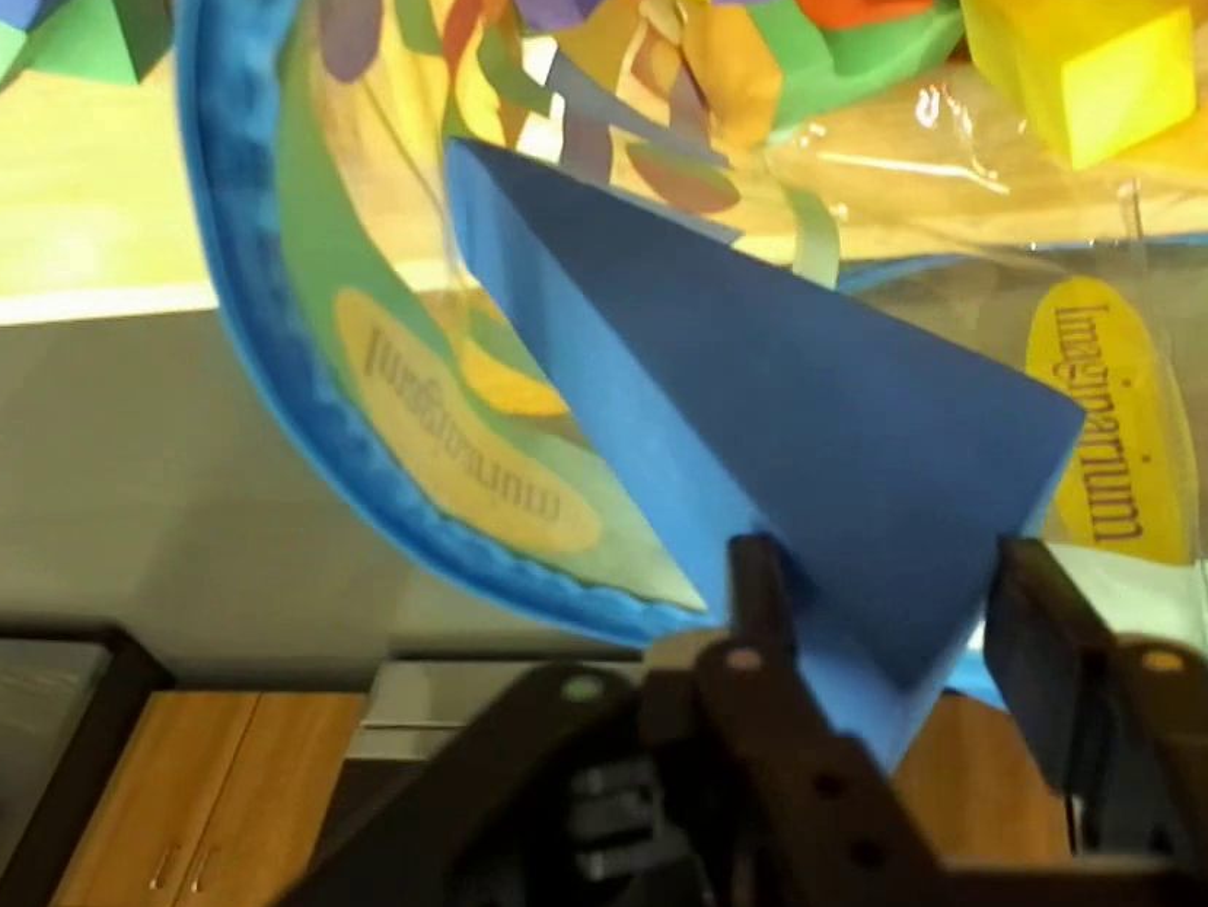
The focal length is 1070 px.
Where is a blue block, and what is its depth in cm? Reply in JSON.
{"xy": [793, 422], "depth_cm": 18.7}
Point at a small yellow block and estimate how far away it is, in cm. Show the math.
Location: (1079, 50)
Edges: (978, 66), (1194, 81)
Apparent span = √((1194 − 978)² + (81 − 66)²) = 217 px
Real span ≈ 6.6 cm
Distance from the camera = focal length × real span / apparent span = 1070 × 6.6 / 217 = 32.5 cm
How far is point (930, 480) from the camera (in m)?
0.179
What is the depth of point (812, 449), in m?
0.182
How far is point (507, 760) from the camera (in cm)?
10.4
